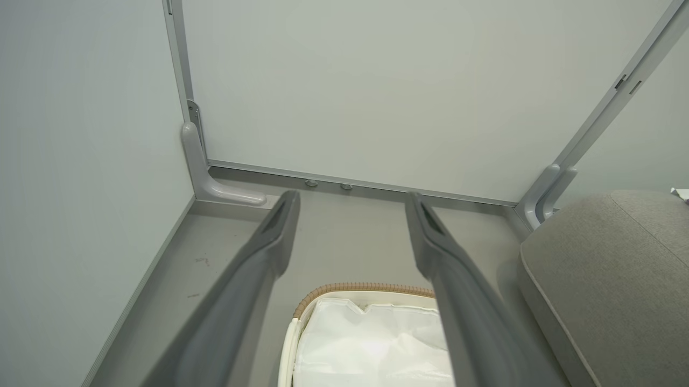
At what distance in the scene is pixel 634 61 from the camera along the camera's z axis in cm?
56.6

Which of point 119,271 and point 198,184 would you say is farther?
point 198,184

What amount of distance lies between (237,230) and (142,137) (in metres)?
0.32

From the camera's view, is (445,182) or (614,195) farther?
(445,182)

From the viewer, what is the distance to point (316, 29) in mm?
506

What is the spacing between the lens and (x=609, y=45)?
543 mm

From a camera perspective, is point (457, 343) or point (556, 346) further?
point (556, 346)

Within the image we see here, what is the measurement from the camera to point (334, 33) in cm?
51.2

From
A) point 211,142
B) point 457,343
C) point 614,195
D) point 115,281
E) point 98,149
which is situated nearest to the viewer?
point 457,343

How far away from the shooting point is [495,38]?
0.53 meters

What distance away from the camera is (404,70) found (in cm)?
56.4

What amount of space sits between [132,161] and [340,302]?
14.75 inches

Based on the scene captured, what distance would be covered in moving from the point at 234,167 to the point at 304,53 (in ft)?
1.17

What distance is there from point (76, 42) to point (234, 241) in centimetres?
46.2

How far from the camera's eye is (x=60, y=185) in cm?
25.0

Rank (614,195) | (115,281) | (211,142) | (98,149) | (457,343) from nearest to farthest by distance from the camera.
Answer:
(457,343), (98,149), (115,281), (614,195), (211,142)

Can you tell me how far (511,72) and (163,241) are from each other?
800 millimetres

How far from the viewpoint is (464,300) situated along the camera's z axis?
0.208 feet

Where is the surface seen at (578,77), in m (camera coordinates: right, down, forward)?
(0.542, -0.249, 0.587)

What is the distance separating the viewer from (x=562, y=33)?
526mm

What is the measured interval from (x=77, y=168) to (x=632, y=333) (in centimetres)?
77.3

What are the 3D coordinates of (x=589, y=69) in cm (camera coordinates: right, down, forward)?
(55.8, -26.5, 57.5)

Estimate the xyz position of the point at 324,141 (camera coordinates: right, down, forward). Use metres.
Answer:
(-0.055, -0.109, 0.666)
